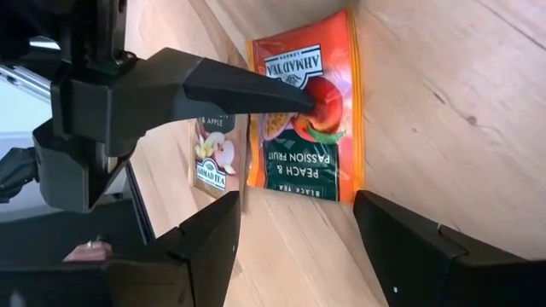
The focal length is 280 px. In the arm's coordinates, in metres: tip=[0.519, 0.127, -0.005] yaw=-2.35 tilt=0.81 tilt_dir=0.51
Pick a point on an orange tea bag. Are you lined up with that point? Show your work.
Orange tea bag: pixel (329, 101)
Spot straight below the gripper: (329, 191)
Gap right in the image ≈ -0.001 m
Gap up in the image ≈ 0.038 m
Image right, in the arm's axes = (cos(yaw), sin(yaw)) = (cos(-2.35), sin(-2.35)) = (-0.703, -0.711)
Image up, in the arm's axes = (-sin(yaw), cos(yaw)) = (0.711, -0.703)
Move = gap right × image right + gap up × image up = -0.001 × (-0.703, -0.711) + 0.038 × (0.711, -0.703) = (0.028, -0.026) m
Goal = tip + move = (0.519, 0.127) + (0.028, -0.026) = (0.547, 0.101) m
Length of the move = √(0.028² + (-0.026)²) = 0.038 m
Lined up (within 0.02 m)? 0.038 ≥ 0.02, so no
